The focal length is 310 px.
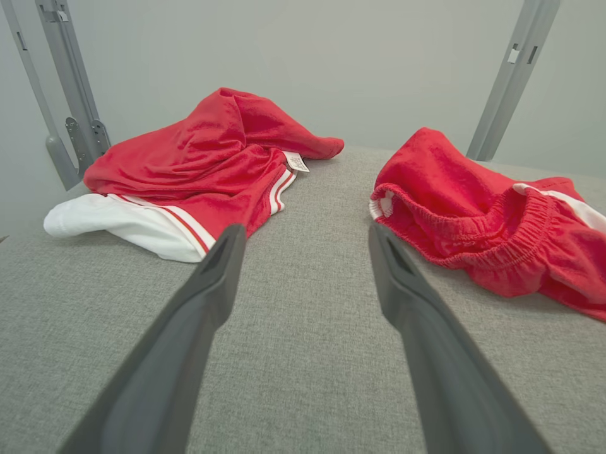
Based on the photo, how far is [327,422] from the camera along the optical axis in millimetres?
170

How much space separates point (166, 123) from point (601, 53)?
1.001 metres

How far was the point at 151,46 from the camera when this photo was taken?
26.82 inches

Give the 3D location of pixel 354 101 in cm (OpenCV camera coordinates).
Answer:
(12.1, -29.4, 71.6)

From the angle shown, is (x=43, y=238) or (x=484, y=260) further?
(x=43, y=238)

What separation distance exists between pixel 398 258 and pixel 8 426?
0.731 feet

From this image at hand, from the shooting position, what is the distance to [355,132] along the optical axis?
29.94 inches

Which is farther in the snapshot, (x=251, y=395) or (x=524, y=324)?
(x=524, y=324)

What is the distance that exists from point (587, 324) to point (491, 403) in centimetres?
23.8

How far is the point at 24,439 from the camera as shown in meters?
0.154

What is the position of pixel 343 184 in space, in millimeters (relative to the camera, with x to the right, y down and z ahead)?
(46, -48, 349)

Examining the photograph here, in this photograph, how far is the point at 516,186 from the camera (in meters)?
0.245

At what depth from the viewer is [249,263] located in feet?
0.806

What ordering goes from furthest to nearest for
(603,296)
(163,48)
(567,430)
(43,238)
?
(163,48) → (43,238) → (603,296) → (567,430)

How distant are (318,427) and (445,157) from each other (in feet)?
0.742

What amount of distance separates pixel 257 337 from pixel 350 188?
19.9 cm

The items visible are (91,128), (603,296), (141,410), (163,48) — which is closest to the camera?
(141,410)

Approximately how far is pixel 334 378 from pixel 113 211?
8.59 inches

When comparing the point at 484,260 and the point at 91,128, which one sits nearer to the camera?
the point at 484,260

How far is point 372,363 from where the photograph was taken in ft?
0.632

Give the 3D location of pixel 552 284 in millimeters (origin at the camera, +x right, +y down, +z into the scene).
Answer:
(185, 42, 229)

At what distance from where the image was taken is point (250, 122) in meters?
0.324

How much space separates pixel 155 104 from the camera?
764mm
